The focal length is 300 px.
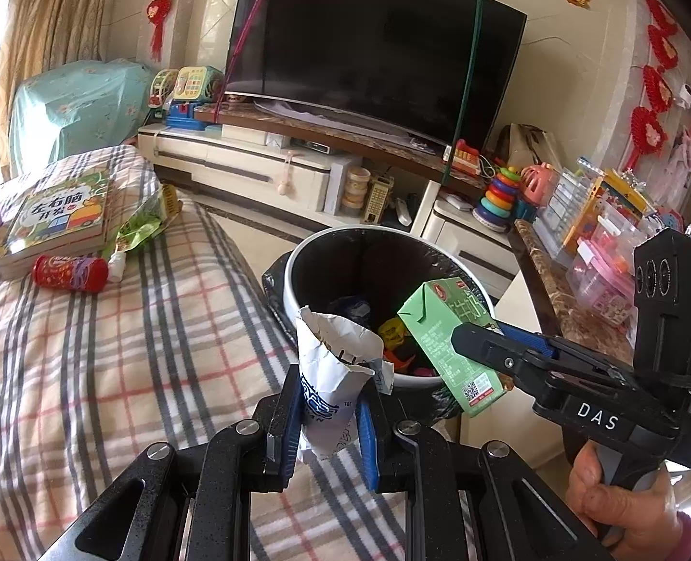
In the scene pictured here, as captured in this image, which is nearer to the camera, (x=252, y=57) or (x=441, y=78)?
(x=441, y=78)

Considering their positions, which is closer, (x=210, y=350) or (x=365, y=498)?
(x=365, y=498)

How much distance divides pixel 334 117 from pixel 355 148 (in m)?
0.246

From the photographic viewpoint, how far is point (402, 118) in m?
1.063

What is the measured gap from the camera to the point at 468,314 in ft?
0.587

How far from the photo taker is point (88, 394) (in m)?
0.134

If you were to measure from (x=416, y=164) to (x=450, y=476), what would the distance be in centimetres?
106.3

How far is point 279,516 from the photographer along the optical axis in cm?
12.6

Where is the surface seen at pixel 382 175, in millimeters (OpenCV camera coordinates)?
(159, -448, 1208)

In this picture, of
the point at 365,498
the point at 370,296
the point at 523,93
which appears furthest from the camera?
the point at 523,93

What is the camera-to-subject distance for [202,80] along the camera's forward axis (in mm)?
1111

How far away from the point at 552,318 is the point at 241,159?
1232mm

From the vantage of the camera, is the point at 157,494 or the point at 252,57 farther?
the point at 252,57

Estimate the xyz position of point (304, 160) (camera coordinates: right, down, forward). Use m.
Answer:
(-0.154, -0.472, 1.091)

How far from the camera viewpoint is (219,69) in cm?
120.9

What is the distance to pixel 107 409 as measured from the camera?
135 millimetres

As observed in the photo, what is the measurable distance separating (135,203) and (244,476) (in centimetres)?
39.0

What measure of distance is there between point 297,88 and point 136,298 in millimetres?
1260

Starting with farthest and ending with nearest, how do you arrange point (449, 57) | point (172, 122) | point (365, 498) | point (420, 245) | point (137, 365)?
point (172, 122) → point (449, 57) → point (420, 245) → point (137, 365) → point (365, 498)

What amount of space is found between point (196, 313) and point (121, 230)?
13.2 cm

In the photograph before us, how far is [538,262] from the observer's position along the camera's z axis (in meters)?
0.575

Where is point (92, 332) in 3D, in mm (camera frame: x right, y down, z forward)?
(-202, 39, 172)

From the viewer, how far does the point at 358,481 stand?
0.152 metres
